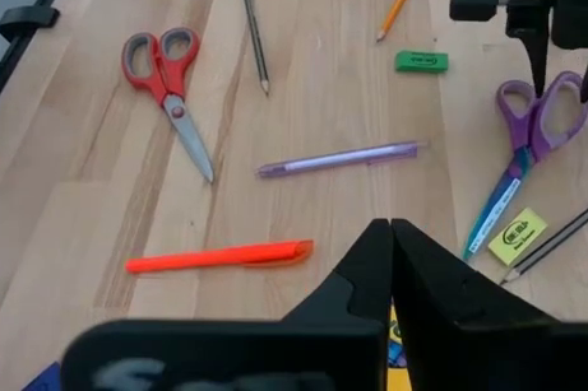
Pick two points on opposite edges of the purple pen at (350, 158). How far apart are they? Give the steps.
Real size ≈ 13.3 cm
Edge pixels: (258, 173), (419, 147)
Size in pixels = √((419 − 258)² + (173 − 147)²) = 163 px
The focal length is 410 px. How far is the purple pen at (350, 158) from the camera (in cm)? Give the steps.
Distance from the camera = focal length × real size ÷ size in pixels = 410 × 13.3 ÷ 163 = 33.5 cm
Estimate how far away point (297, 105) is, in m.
0.372
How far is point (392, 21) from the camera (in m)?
0.419
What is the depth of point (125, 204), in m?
0.329
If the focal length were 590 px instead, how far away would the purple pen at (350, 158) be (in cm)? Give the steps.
Distance from the camera = focal length × real size ÷ size in pixels = 590 × 13.3 ÷ 163 = 48.1 cm
